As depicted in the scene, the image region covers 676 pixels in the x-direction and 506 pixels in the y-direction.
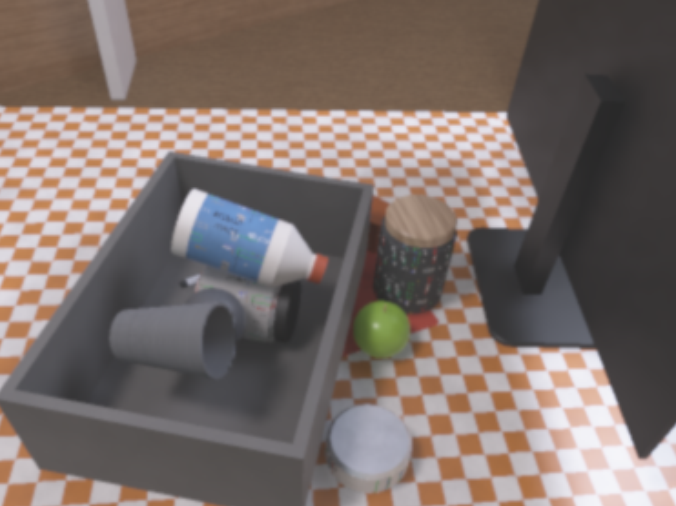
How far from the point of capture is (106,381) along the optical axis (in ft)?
2.130

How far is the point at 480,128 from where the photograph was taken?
1.102 meters

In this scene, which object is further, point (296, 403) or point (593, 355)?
point (593, 355)

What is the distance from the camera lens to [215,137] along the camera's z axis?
1.027 meters

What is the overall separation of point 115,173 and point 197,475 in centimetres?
56.3

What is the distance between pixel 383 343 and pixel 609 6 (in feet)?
1.392

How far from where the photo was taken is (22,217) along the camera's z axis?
848 mm

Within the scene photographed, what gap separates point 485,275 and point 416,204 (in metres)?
0.161

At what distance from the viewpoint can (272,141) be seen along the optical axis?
1.030 meters

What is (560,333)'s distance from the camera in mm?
729

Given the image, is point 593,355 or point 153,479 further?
point 593,355

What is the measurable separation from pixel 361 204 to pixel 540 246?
0.222m

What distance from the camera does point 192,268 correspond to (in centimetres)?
78.7

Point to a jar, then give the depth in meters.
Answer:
[414,252], 0.679 meters

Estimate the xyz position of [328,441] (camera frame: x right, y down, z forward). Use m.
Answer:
(-0.009, 0.184, 0.576)

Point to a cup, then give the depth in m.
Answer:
[177, 337], 0.526 m

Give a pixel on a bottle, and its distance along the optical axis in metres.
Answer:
(243,242), 0.606 metres

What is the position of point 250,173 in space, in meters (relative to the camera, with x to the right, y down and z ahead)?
(-0.107, -0.096, 0.758)

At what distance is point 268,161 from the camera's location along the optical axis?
98.6 cm
